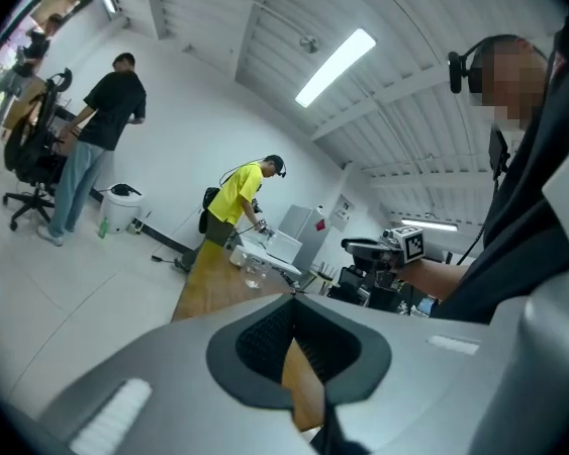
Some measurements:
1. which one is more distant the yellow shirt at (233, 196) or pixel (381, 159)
pixel (381, 159)
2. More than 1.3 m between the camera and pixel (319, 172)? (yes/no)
yes
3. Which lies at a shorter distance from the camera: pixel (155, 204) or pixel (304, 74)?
pixel (304, 74)
